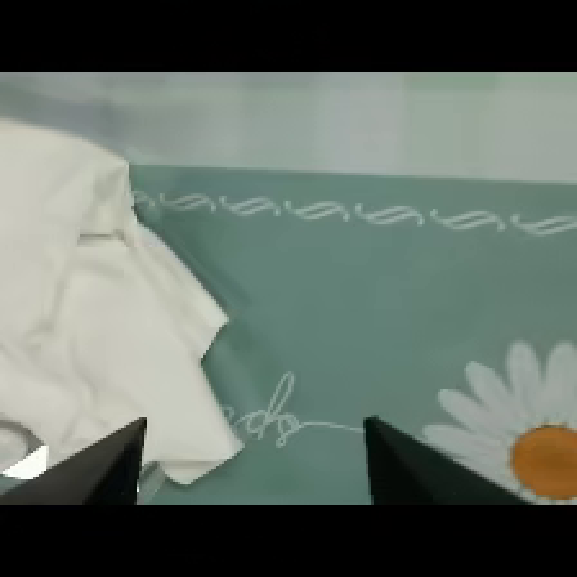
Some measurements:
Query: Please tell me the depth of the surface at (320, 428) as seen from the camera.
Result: The surface at (320, 428) appears at a camera distance of 312 millimetres.
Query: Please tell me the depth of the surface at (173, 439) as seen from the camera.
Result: The surface at (173, 439) appears at a camera distance of 325 millimetres.
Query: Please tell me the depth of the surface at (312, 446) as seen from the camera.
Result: The surface at (312, 446) appears at a camera distance of 315 millimetres.
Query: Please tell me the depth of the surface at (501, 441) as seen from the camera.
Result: The surface at (501, 441) appears at a camera distance of 283 millimetres.
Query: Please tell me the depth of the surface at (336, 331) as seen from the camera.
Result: The surface at (336, 331) appears at a camera distance of 300 millimetres.
